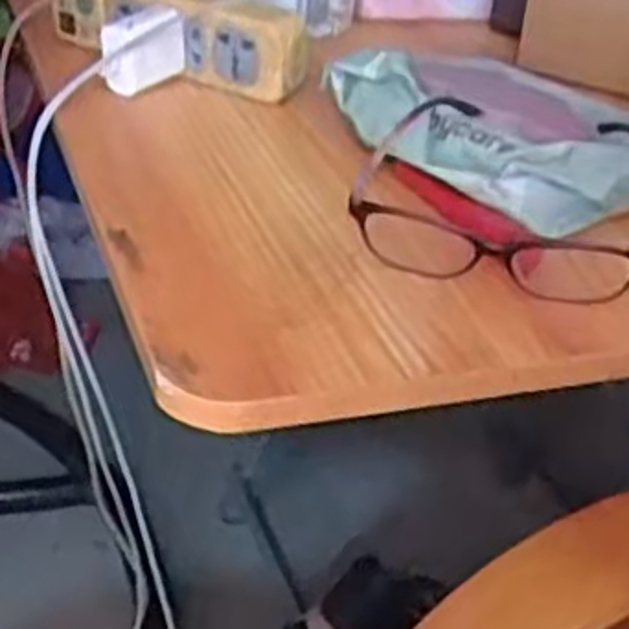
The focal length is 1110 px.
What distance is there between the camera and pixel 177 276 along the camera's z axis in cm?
51.8

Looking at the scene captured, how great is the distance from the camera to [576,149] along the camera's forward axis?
56.7cm

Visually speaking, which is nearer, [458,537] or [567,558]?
[567,558]

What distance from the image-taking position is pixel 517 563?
54.7 centimetres

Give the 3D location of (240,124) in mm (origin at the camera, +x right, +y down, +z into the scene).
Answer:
(-47, -119, 690)

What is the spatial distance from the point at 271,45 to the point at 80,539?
82.1 cm

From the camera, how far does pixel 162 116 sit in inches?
27.75

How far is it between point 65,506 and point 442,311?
0.94 metres

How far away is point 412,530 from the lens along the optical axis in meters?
1.43

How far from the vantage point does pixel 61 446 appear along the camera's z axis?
1461 mm

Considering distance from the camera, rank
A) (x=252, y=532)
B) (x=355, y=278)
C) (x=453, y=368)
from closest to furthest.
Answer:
(x=453, y=368)
(x=355, y=278)
(x=252, y=532)

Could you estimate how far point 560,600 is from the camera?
53.2 cm

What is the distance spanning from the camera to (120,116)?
2.262 ft

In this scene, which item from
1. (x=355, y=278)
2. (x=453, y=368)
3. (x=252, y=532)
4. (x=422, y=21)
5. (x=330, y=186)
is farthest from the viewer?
(x=252, y=532)

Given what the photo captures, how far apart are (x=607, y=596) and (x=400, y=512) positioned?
2.958ft

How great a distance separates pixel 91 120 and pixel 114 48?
0.06m

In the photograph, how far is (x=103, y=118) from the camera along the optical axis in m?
0.68

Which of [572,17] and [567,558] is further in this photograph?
[572,17]

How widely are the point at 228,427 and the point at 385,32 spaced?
541 mm

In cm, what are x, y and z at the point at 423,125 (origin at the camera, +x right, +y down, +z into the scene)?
(6.2, -10.7, 63.1)

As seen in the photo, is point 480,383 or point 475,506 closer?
point 480,383

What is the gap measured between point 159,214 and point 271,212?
59mm

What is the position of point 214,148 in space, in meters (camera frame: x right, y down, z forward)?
(-0.060, -0.099, 0.658)
